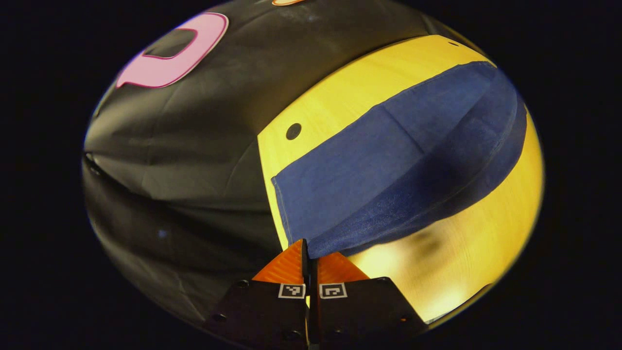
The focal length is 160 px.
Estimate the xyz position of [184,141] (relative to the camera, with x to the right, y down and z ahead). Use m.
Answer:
(-0.371, -0.122, 0.335)

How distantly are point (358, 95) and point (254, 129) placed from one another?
1.065 feet

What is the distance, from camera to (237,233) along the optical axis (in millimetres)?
619

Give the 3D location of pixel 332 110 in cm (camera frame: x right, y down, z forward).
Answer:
(4.7, -16.9, 31.2)

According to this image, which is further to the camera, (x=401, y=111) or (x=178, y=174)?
(x=178, y=174)

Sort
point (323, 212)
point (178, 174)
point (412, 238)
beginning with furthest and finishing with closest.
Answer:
1. point (178, 174)
2. point (323, 212)
3. point (412, 238)

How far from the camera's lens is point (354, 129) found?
0.844 feet

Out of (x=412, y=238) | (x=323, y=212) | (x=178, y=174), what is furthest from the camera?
(x=178, y=174)

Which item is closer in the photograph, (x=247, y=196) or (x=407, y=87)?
(x=407, y=87)

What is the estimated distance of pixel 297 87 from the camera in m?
0.365

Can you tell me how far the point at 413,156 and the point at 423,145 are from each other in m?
0.027

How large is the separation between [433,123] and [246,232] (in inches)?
31.52

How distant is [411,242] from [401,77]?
1.177 feet

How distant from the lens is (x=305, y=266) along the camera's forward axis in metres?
0.090

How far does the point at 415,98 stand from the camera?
7.84 inches

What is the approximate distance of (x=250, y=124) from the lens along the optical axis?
16.64 inches

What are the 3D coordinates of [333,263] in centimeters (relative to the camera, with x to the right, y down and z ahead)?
(1.6, 6.9, 9.4)

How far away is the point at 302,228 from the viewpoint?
0.262 meters

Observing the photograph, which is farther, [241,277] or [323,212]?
[241,277]

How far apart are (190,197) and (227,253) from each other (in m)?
0.298

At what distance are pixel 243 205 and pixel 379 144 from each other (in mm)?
662

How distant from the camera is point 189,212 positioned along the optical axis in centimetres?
48.5

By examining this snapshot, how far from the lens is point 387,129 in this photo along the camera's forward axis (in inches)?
8.70
